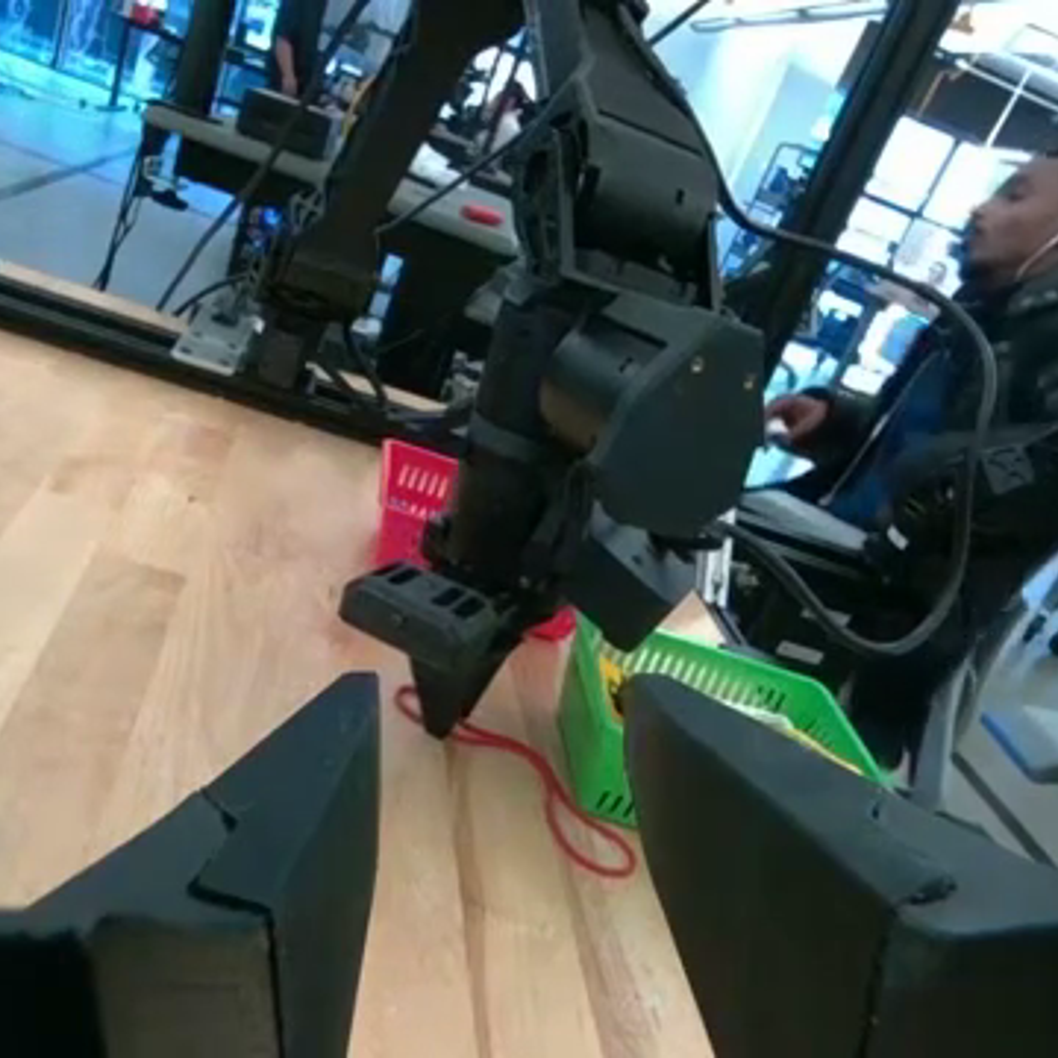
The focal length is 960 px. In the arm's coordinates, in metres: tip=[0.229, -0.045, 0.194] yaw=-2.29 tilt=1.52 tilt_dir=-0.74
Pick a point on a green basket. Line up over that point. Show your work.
Green basket: at (742, 680)
Where the gripper would land: below the picture
Gap right in the picture: about 0.226 m
Gap up in the picture: about 0.351 m
Picture right, in the arm's axes = (cos(yaw), sin(yaw)) = (cos(-2.29), sin(-2.29)) = (-0.659, -0.752)
Picture up, in the arm's axes = (-sin(yaw), cos(yaw)) = (0.752, -0.659)
Move = gap right * picture right + gap up * picture up = 0.226 * (-0.659, -0.752) + 0.351 * (0.752, -0.659) = (0.115, -0.401) m
Target = tip + move = (0.229, -0.045) + (0.115, -0.401) = (0.344, -0.446) m
Distance to move = sqrt(0.115^2 + (-0.401)^2) = 0.417 m
Lined up to begin with (within 0.02 m)? 0.417 >= 0.02, so no
